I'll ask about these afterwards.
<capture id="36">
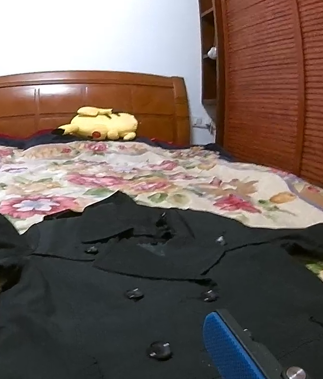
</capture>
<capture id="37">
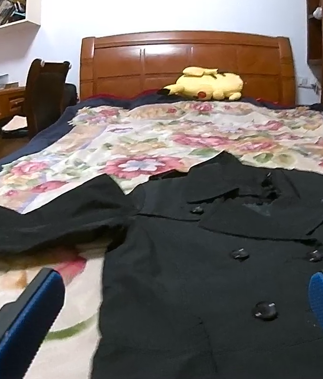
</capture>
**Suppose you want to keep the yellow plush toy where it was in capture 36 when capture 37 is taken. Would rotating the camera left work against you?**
yes

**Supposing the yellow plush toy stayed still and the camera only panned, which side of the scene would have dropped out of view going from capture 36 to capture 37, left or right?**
right

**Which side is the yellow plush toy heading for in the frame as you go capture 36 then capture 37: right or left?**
right

